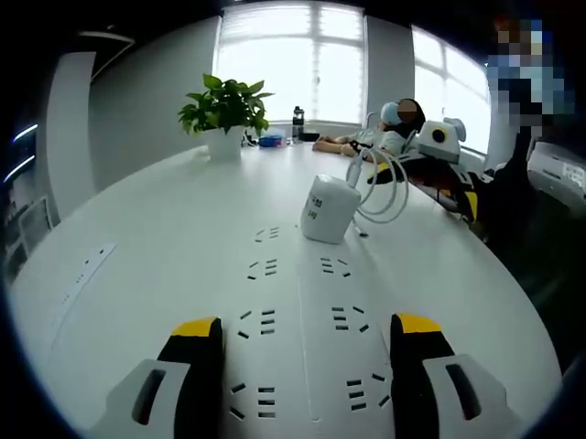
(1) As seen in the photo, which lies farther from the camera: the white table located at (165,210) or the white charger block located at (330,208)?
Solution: the white table
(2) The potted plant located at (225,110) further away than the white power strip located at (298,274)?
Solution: yep
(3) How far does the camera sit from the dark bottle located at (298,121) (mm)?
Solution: 1072 mm
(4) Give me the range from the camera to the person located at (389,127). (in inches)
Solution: 30.7 in
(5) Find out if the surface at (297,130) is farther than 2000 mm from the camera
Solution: nope
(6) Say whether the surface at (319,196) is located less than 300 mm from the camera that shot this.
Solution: yep
